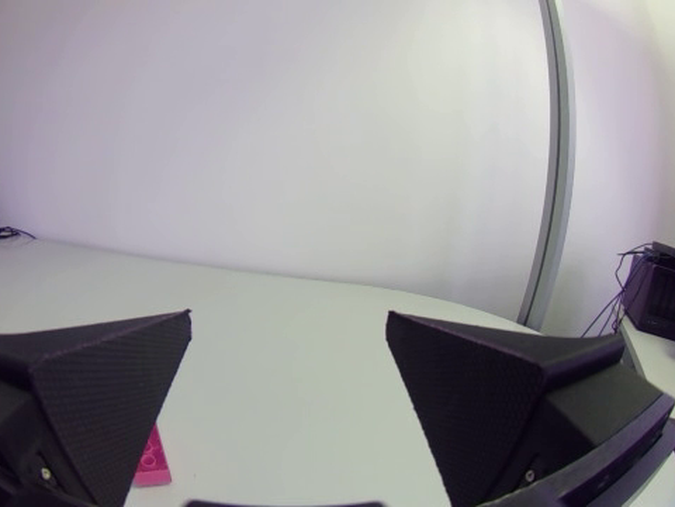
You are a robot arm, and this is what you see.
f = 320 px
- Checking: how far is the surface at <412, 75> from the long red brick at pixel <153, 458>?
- ~0.883 meters.
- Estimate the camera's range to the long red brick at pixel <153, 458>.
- ~0.191 meters.
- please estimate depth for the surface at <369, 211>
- ~0.788 meters.
